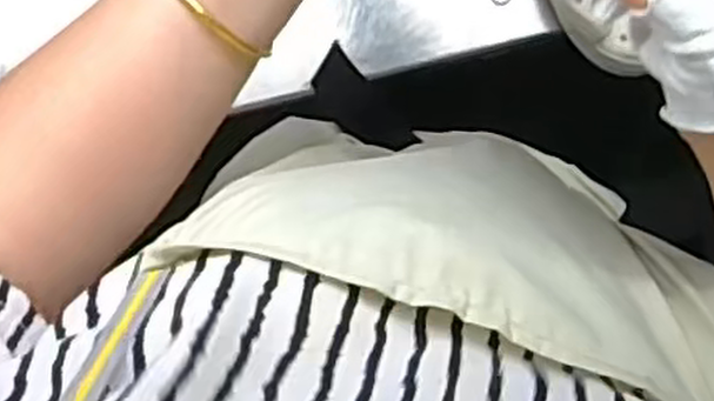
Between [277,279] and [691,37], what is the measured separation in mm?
142

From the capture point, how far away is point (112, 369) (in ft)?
0.842

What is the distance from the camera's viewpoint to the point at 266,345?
10.30 inches

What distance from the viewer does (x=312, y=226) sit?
293mm

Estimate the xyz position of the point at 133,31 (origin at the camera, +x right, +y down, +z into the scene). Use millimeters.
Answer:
(-80, -63, 349)

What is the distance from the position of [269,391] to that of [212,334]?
0.069 feet

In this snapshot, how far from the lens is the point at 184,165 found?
0.369 m

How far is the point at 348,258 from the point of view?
282 mm

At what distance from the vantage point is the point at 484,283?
0.919 feet

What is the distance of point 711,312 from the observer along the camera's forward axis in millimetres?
314

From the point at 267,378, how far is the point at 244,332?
14 millimetres

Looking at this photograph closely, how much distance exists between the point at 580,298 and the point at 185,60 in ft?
0.562

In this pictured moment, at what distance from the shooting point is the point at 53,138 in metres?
0.351

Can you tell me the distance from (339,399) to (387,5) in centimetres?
46.8

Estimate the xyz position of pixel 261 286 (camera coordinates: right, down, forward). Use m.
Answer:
(-0.026, 0.024, 0.272)

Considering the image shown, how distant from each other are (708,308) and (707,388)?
0.048 metres

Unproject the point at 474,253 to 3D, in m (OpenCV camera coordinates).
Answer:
(0.037, 0.016, 0.286)

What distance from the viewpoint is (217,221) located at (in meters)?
0.298
